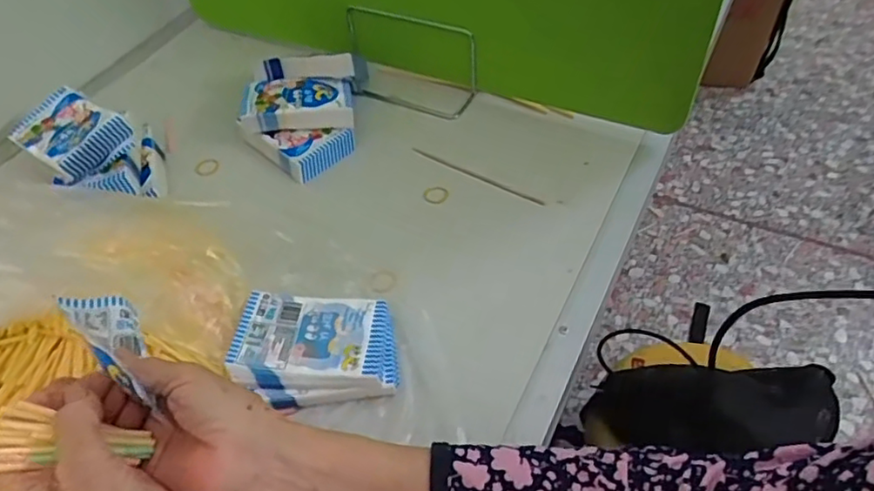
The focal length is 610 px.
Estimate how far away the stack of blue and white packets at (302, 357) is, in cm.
45.8
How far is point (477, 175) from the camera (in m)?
0.59
